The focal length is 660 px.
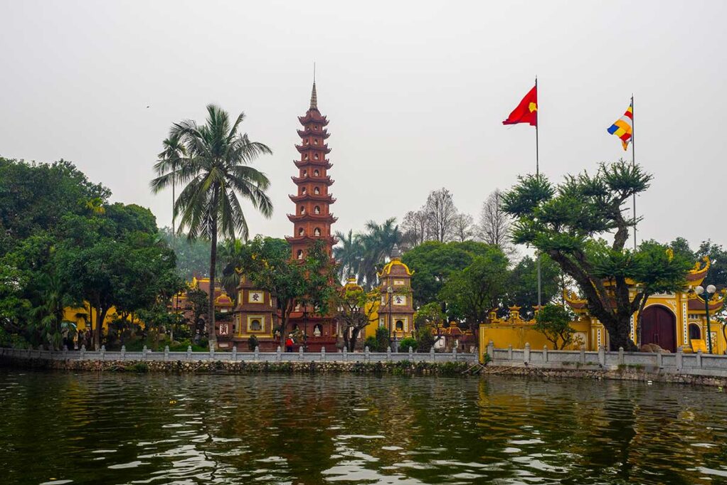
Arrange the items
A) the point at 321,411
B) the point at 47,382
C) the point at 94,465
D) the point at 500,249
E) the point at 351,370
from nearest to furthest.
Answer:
the point at 94,465 → the point at 321,411 → the point at 47,382 → the point at 351,370 → the point at 500,249

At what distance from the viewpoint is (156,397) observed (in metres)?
22.0

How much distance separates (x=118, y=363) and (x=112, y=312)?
13.3 m

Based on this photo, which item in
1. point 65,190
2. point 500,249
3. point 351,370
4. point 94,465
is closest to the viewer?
point 94,465

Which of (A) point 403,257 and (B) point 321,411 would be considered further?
(A) point 403,257

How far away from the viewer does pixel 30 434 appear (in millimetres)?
13873

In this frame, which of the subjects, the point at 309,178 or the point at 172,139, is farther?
the point at 309,178

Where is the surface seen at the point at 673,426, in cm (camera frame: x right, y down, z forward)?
(746, 443, 1601)

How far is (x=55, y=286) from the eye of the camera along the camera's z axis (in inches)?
1468

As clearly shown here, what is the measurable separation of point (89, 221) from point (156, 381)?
1928 centimetres

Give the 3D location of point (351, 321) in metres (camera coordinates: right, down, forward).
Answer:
(-0.75, 5.06, 42.81)

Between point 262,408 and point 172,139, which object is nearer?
point 262,408

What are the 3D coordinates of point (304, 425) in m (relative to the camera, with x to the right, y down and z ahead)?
(-1.38, 4.31, 15.63)

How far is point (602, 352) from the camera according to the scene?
32.4 m

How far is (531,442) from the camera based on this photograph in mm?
13482

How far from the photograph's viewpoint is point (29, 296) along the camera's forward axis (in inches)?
1524

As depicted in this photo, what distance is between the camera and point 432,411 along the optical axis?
18.8m

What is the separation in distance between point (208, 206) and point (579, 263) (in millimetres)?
21471

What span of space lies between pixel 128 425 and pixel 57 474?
5453 millimetres

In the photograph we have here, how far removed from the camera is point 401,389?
2625 cm

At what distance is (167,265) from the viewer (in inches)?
1617

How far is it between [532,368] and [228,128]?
73.5 ft

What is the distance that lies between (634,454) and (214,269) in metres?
30.4
